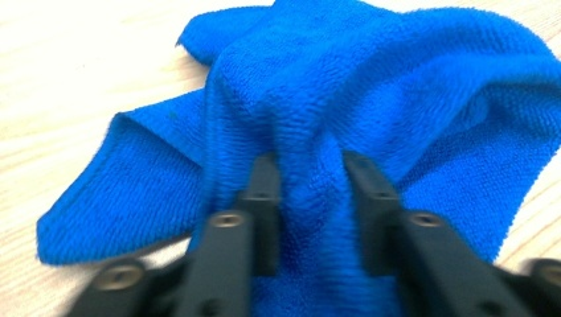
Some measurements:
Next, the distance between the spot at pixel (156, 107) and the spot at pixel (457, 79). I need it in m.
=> 0.116
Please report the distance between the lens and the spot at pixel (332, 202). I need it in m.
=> 0.088
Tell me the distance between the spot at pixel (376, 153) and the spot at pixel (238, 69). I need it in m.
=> 0.061
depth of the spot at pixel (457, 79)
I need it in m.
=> 0.097
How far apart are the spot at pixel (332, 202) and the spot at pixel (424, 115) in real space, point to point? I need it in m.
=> 0.047
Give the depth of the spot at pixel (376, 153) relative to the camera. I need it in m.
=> 0.105
